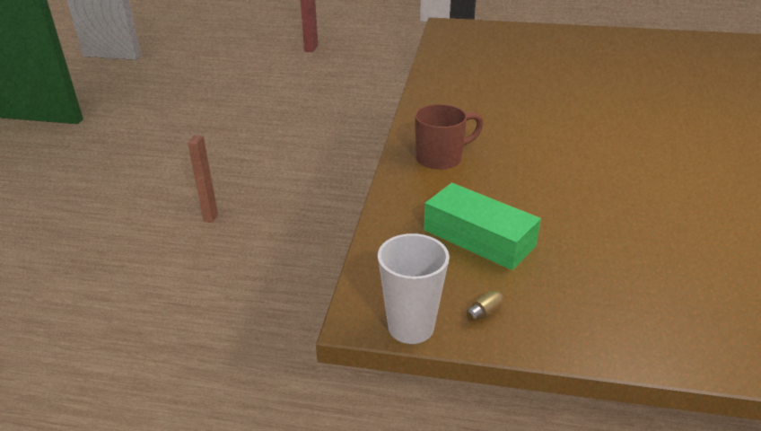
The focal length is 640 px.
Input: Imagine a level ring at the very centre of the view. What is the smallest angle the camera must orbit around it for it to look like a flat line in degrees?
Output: 35 deg.
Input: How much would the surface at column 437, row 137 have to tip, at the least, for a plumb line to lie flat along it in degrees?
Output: 2 deg.
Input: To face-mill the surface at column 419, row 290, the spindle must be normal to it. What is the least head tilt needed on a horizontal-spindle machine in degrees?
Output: 6 deg.
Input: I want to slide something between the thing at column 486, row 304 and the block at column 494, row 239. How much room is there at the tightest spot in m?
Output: 0.06 m.
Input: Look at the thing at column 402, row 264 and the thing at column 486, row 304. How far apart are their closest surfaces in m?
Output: 0.03 m.
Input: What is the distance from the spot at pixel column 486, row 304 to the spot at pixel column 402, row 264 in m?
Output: 0.10 m.
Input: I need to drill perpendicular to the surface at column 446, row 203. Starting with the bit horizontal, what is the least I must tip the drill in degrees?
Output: 90 deg.
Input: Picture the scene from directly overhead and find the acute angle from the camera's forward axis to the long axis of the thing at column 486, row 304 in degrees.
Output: 50 deg.
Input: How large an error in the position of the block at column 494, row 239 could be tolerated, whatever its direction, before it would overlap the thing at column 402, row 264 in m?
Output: 0.12 m.
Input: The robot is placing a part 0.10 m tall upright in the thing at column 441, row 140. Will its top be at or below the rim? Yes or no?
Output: No.
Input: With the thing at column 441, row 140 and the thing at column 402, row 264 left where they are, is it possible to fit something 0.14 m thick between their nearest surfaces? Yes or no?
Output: Yes.
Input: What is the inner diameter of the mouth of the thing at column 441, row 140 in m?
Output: 0.07 m.
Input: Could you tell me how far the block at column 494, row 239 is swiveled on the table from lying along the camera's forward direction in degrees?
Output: 51 deg.
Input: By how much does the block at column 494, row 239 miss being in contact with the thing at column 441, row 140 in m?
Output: 0.10 m.
